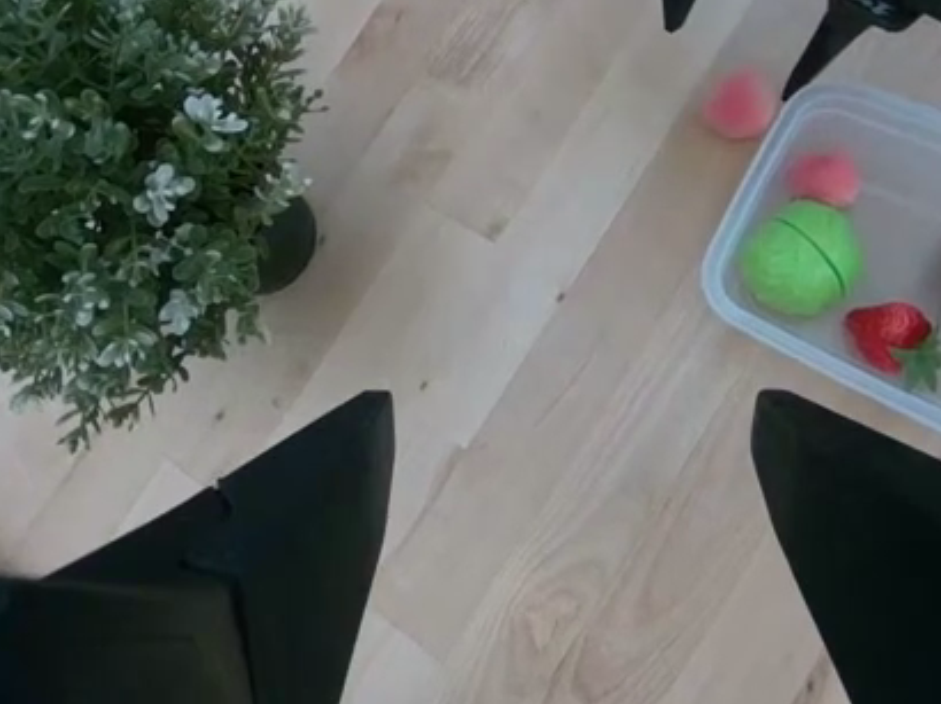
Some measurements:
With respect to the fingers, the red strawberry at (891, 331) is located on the right.
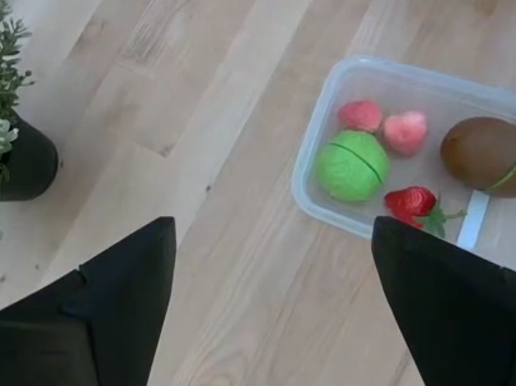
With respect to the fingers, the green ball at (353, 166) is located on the right.
